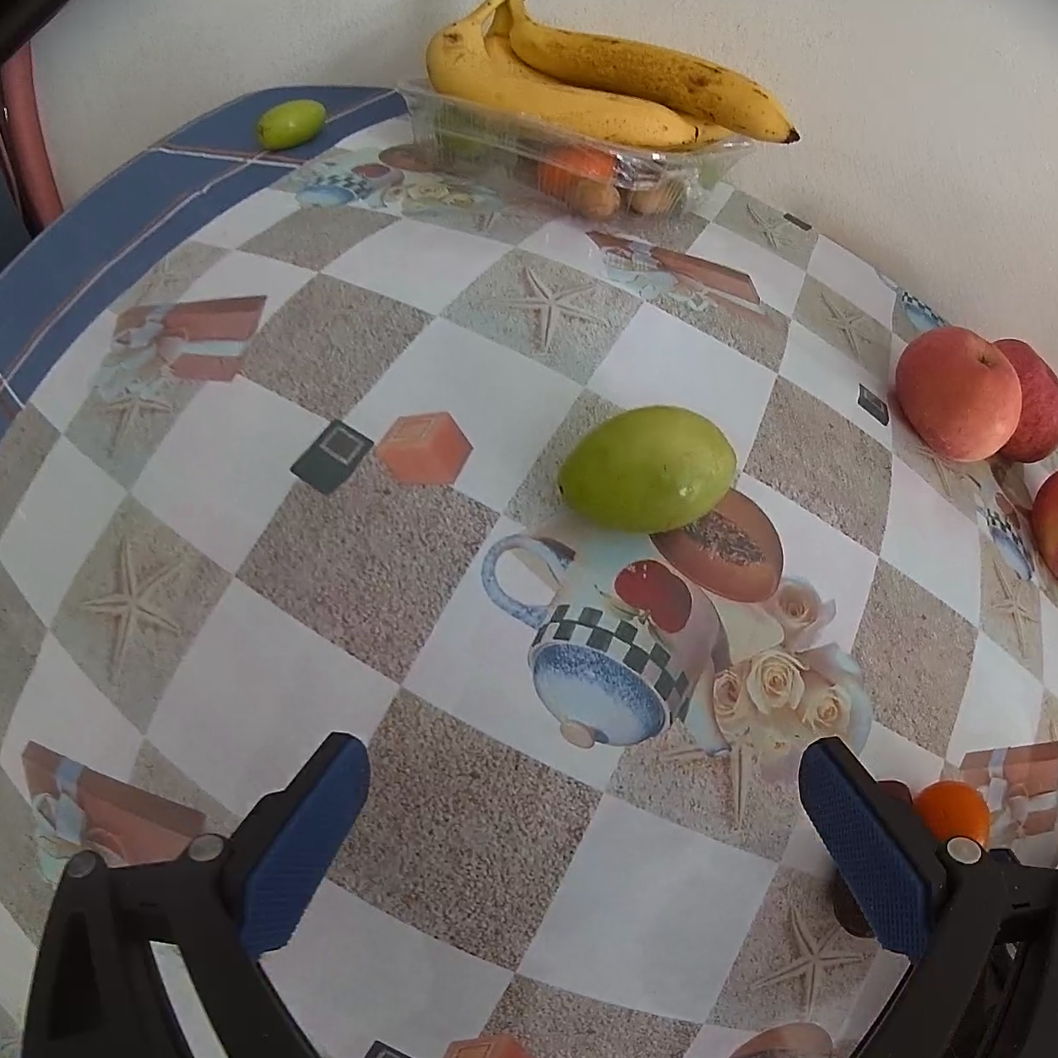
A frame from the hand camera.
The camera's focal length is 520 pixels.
(1) How wide is the green fruit @ (653, 469) where the fingers would close on it?
Solution: 5.0 cm
(2) Give an estimate of the distance between the green fruit @ (653, 469) and the big orange @ (952, 808).
Solution: 15.7 cm
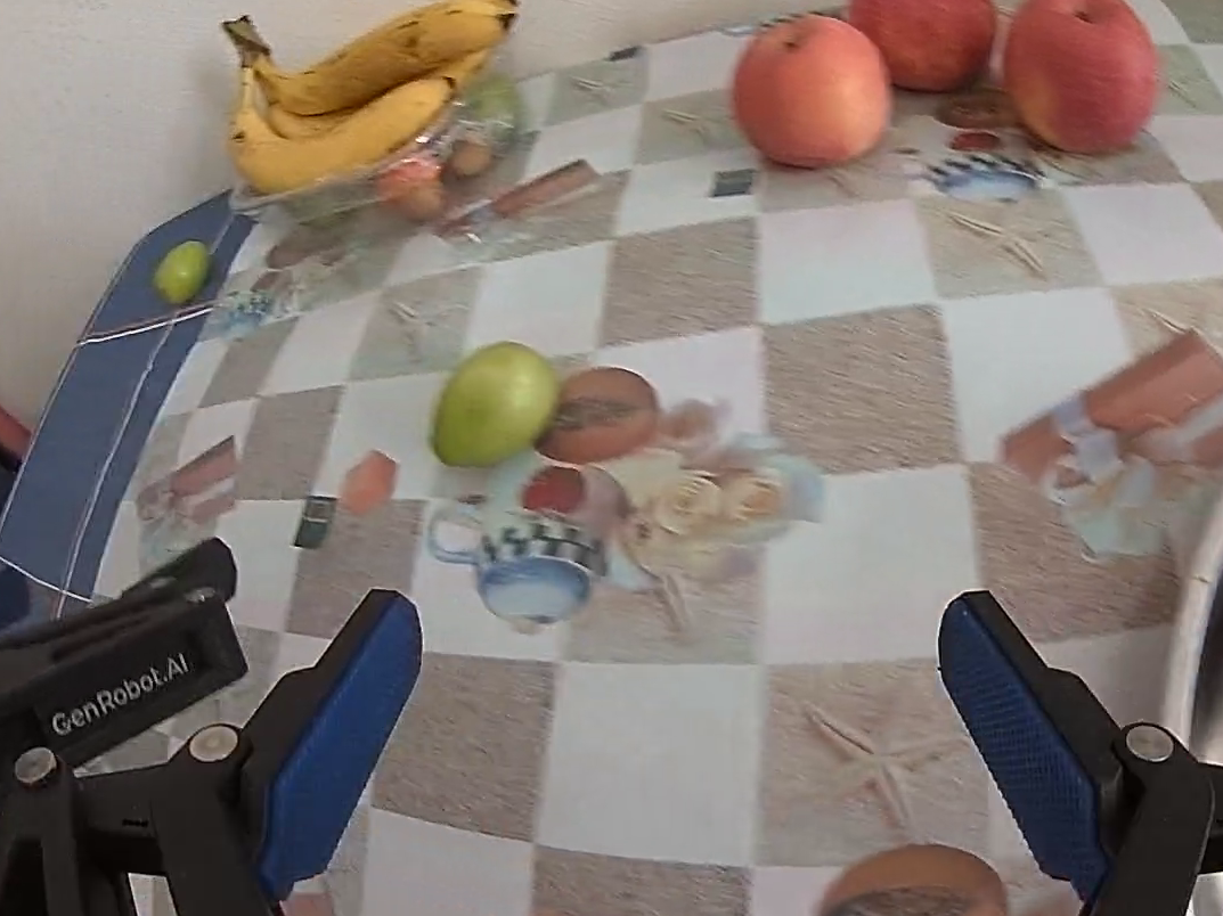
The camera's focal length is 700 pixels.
(3) How wide is the green pear @ (497, 402) where the fingers would close on it?
Solution: 3.9 cm
